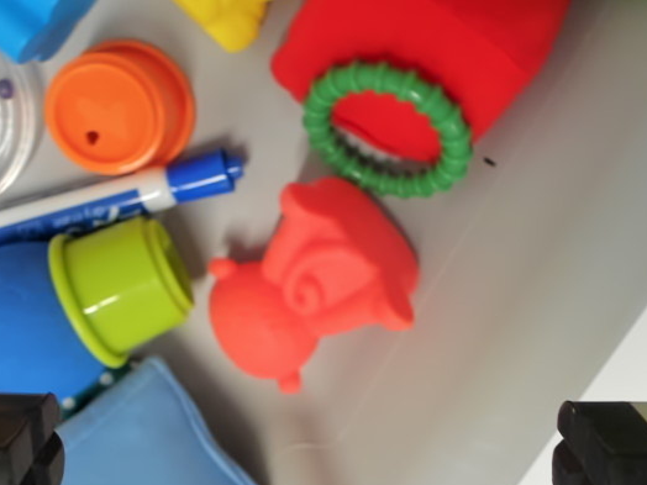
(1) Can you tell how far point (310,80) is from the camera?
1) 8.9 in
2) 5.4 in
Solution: 1
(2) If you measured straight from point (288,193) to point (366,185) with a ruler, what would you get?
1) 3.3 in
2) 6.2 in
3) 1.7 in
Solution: 3
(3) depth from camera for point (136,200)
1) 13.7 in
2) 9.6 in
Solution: 2
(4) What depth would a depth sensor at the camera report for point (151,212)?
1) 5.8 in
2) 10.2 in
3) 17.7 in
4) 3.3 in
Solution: 2
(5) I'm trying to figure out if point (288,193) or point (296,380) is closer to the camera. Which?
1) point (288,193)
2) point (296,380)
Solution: 1
